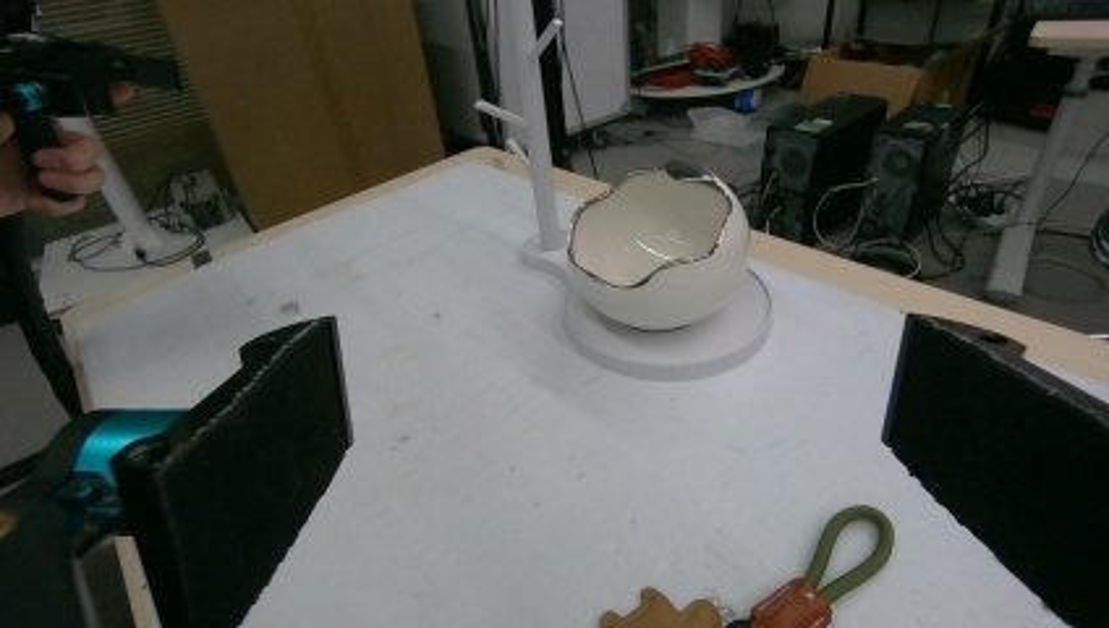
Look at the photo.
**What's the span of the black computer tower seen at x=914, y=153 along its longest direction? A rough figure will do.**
Around 16 in long.

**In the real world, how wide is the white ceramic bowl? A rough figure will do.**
It measures about 5 in.

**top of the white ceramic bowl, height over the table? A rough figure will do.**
Its top is 4 in up.

